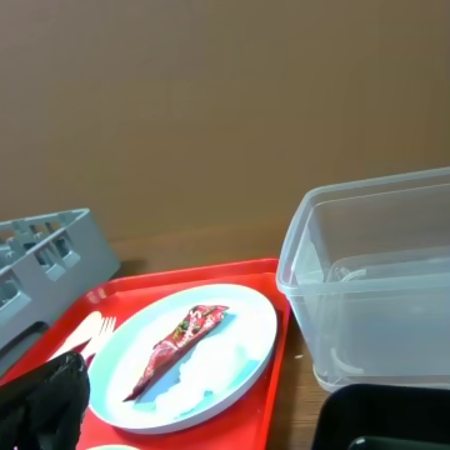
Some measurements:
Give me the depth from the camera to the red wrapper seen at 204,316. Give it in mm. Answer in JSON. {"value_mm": 427}
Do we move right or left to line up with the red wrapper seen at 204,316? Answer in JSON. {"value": "left"}
